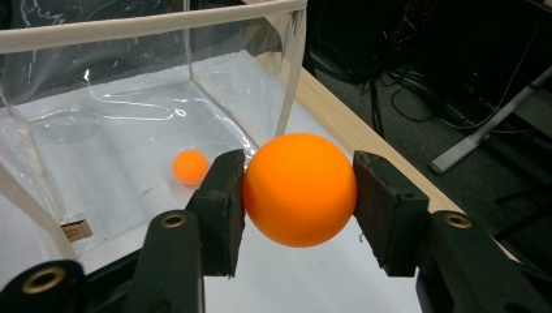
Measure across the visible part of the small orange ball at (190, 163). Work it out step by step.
Actual size ~ 3.8 cm
Edges: (190, 150), (190, 184)
Size in the image = 184 - 150 = 34 px
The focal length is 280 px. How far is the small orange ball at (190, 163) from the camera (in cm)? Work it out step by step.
Depth = focal length * actual size / size in the image = 280 * 3.8 / 34 = 31.3 cm
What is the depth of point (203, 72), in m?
0.462
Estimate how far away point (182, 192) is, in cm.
33.1
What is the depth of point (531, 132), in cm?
141.5
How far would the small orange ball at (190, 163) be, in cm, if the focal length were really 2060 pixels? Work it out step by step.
Depth = focal length * actual size / size in the image = 2060 * 3.8 / 34 = 230.2 cm
